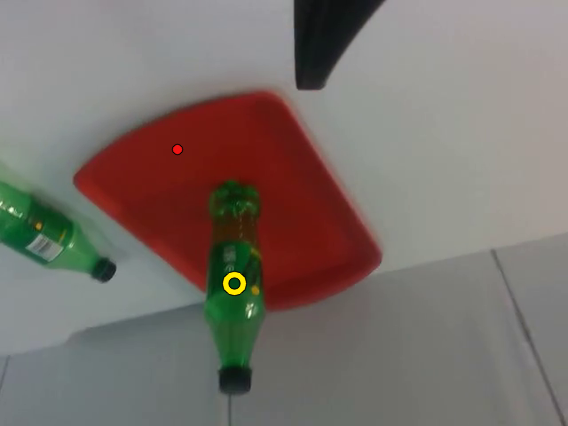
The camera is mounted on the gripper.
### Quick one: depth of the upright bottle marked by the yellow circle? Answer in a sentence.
I'd estimate 20.5 inches.

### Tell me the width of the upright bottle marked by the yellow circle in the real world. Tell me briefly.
Approximately 2.1 inches.

